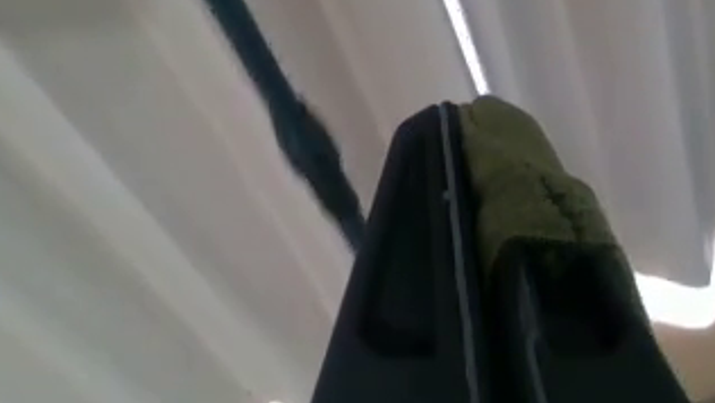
* **3D dist the spot at [157, 84] to the spot at [166, 374]:** 51 cm
* **farther item, the spot at [643, 245] vs the spot at [157, 84]:** the spot at [643, 245]
* **depth reading for the spot at [464, 157]:** 14 cm
* **the spot at [170, 209] z distance from camera:** 89 cm
